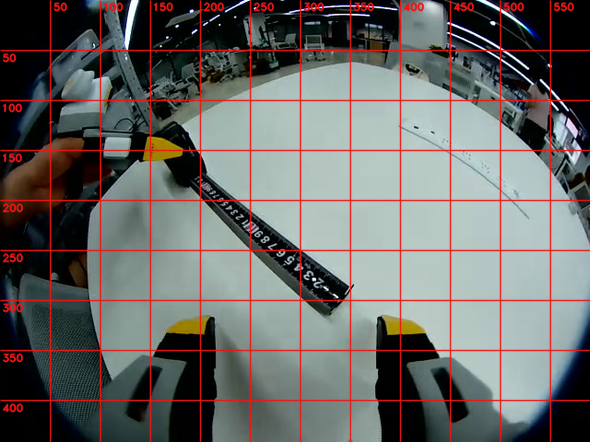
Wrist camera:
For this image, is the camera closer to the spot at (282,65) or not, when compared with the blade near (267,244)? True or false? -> False.
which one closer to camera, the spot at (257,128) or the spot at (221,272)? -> Of the spot at (257,128) and the spot at (221,272), the shallower in depth is the spot at (221,272).
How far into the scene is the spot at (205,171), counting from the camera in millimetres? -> The camera sees the spot at (205,171) at a depth of 242 mm.
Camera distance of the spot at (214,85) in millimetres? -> The spot at (214,85) lies at roughly 3507 mm from the camera.
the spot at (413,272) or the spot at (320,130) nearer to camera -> In the comparison between the spot at (413,272) and the spot at (320,130), the closer to the camera is the spot at (413,272).
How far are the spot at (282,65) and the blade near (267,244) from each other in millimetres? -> Straight-line distance, the spot at (282,65) to the blade near (267,244): 5234 mm.
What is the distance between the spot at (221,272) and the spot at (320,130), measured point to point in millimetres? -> distance from the spot at (221,272) to the spot at (320,130) is roughly 244 mm
